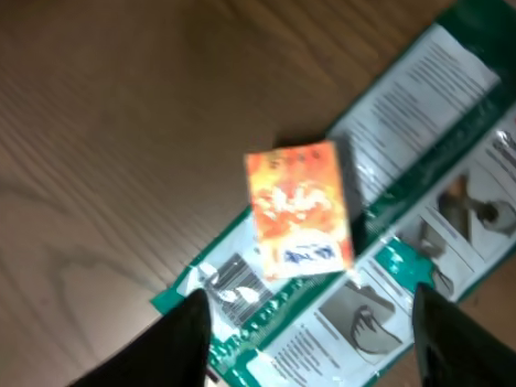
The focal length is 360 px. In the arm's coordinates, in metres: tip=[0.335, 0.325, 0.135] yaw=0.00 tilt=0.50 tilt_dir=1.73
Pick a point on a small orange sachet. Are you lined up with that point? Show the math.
Small orange sachet: pixel (299, 212)
Spot straight below the gripper: (322, 259)
Error right in the picture ≈ -0.013 m
Error up in the picture ≈ 0.027 m
Picture right, in the arm's axes = (cos(yaw), sin(yaw)) = (cos(0.00), sin(0.00)) = (1.000, 0.000)
Picture up, in the arm's axes = (-sin(yaw), cos(yaw)) = (0.000, 1.000)
Move = error right · picture right + error up · picture up = -0.013 · (1.000, 0.000) + 0.027 · (0.000, 1.000) = (-0.013, 0.027) m
New position = tip + move = (0.335, 0.325) + (-0.013, 0.027) = (0.322, 0.352) m
Length of the move = √((-0.013)² + 0.027²) = 0.030 m
Lined up (within 0.02 m)? 0.030 ≥ 0.02, so no
